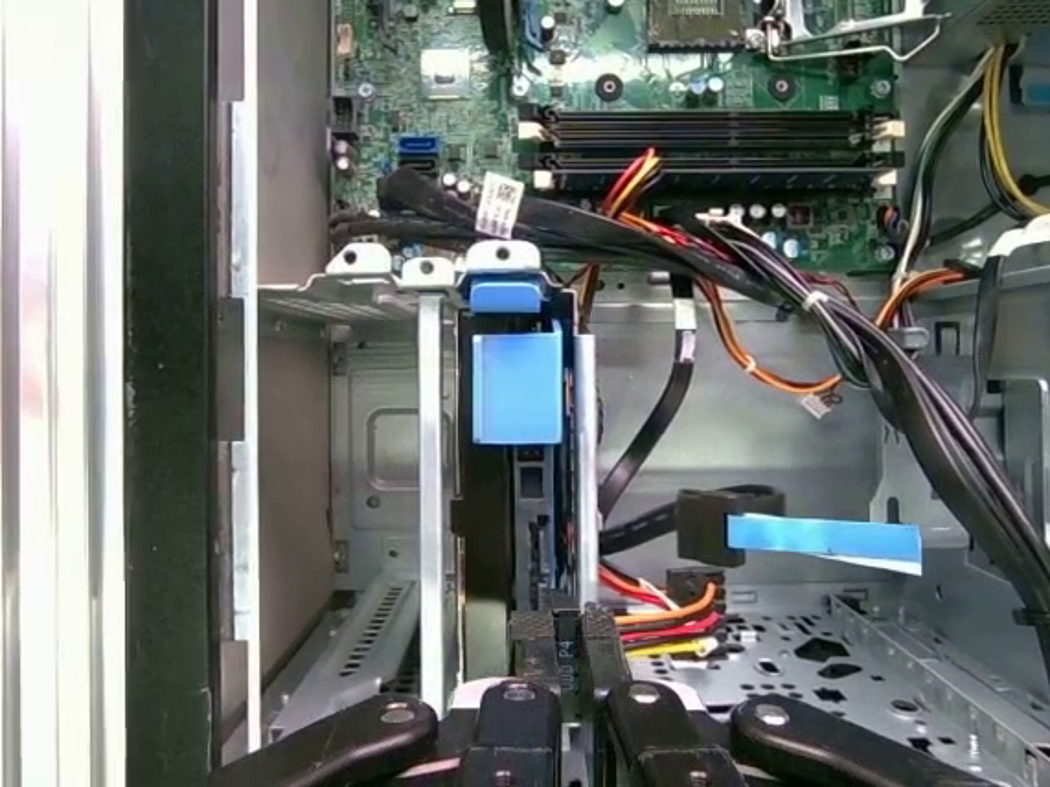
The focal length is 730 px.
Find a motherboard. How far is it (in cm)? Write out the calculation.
Pixel: (534, 43)
Endpoints: (334, 81), (894, 88)
Span in pixels = √((894 − 334)² + (88 − 81)²) = 560 px
True span ≈ 24.2 cm
Distance from the camera = focal length × true span ÷ span in pixels = 730 × 24.2 ÷ 560 = 31.5 cm
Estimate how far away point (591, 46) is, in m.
0.32
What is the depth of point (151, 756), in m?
0.15
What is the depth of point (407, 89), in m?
0.31
